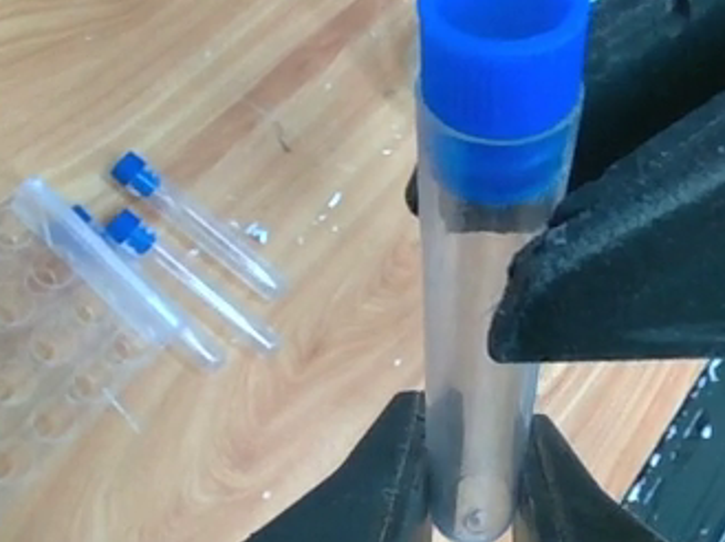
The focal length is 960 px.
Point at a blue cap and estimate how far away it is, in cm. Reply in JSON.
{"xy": [503, 5], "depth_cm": 7.3}
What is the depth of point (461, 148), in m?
0.08
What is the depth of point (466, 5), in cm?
7.2
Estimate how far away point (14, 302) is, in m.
0.35
